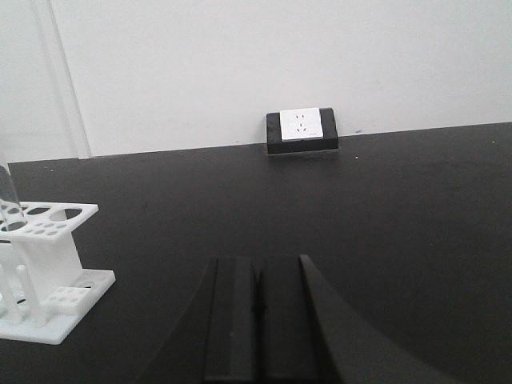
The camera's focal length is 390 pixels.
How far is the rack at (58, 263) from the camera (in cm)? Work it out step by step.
True size ≈ 14.3 cm
Opposite edges: (58, 202), (58, 344)
Size in pixels = 344 - 202 = 142 px
Depth = focal length × true size / size in pixels = 390 × 14.3 / 142 = 39.3 cm
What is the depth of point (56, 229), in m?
0.372
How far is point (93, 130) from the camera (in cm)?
91.4
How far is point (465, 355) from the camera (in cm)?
30.3
